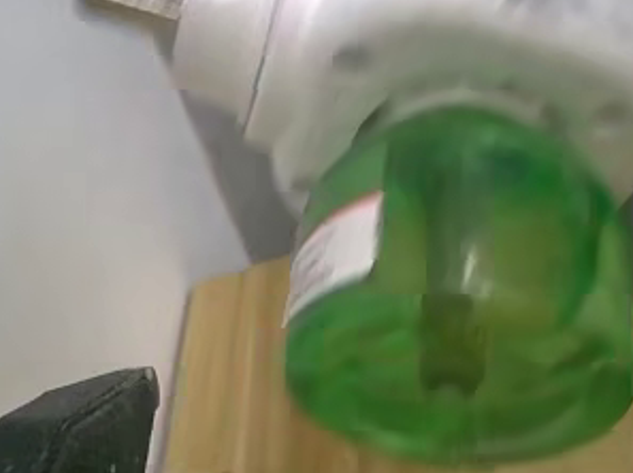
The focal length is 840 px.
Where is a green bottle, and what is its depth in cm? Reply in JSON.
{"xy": [459, 305], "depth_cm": 9.5}
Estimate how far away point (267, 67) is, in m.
0.11
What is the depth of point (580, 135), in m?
0.12
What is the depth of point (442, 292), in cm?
9.4
